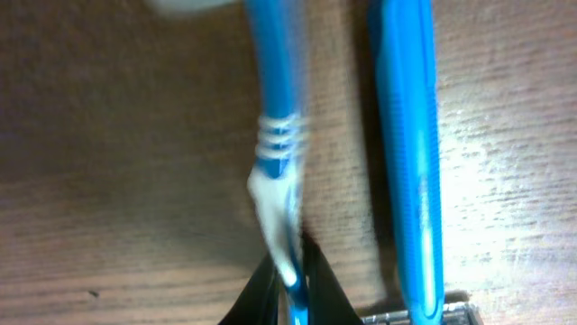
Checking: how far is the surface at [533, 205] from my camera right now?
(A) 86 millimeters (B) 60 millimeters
(A) 86 millimeters
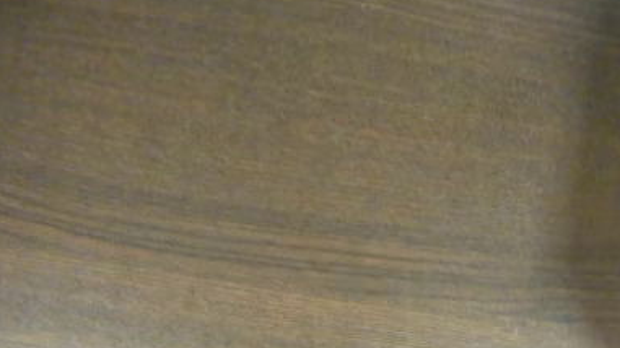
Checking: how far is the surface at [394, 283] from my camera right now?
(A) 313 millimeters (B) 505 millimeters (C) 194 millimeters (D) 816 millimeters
(A) 313 millimeters
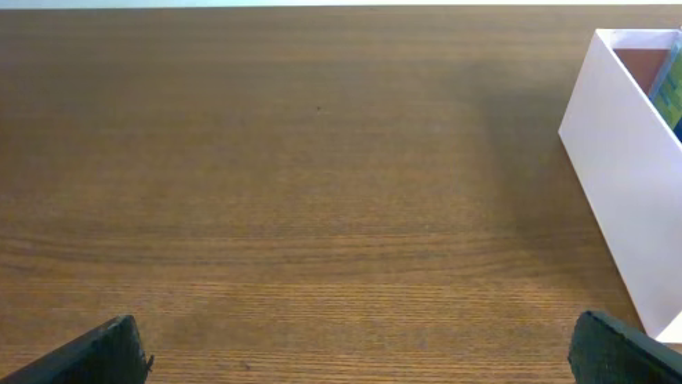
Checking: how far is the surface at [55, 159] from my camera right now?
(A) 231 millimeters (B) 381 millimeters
(B) 381 millimeters
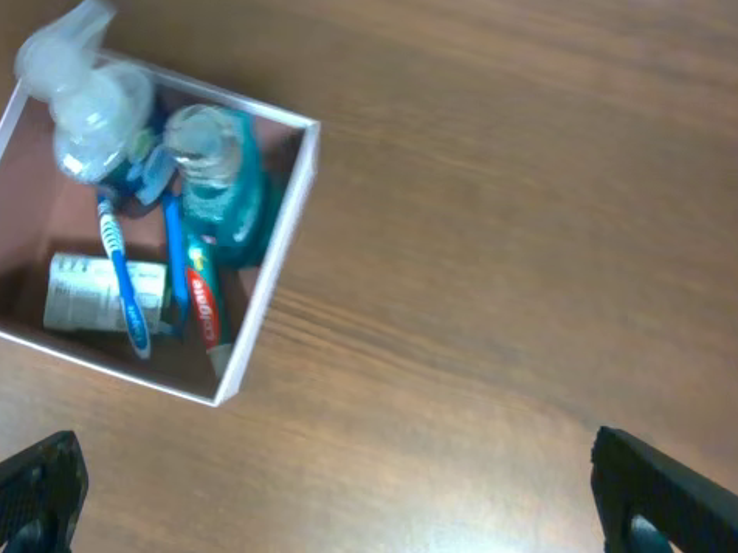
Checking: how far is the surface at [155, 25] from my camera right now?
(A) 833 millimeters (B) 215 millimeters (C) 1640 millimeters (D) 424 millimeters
(D) 424 millimeters
